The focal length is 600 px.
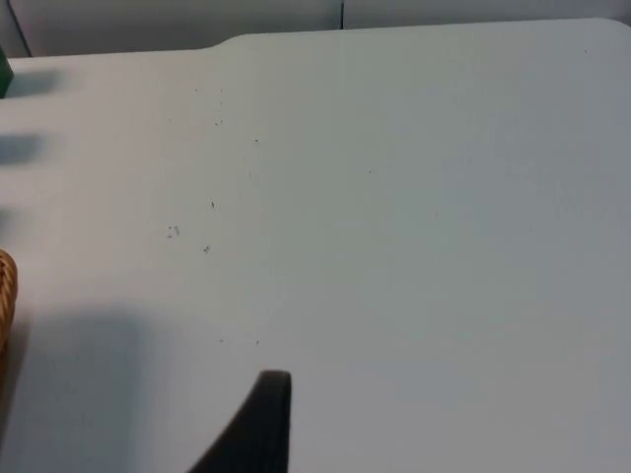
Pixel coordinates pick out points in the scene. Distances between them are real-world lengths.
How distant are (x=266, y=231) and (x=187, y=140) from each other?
15.6 cm

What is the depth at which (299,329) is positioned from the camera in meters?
0.46

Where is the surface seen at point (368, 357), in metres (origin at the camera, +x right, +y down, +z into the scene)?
(0.039, 0.076, 0.441)

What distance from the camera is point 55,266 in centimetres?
50.8

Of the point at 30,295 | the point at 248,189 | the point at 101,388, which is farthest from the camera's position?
the point at 248,189

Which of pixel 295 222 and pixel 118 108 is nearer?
pixel 295 222

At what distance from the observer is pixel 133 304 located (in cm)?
47.9

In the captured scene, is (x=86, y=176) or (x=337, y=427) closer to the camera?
(x=337, y=427)

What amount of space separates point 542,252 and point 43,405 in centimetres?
40.1

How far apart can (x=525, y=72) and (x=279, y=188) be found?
326 mm

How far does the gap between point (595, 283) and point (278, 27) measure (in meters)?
0.52

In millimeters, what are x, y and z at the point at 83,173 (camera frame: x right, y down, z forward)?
(-223, -77, 585)

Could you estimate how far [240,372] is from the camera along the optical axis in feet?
1.43

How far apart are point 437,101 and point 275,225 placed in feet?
0.81

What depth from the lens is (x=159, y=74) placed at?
696 mm

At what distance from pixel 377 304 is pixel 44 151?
0.38 meters

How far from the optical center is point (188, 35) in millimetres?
785

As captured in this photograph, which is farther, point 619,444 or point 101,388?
point 101,388

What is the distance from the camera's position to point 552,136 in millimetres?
605

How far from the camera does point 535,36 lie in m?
0.73

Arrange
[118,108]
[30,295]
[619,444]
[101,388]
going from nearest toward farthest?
[619,444] → [101,388] → [30,295] → [118,108]

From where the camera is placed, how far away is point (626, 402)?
413mm

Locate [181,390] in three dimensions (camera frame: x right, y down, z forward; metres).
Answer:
(-0.094, 0.097, 0.428)
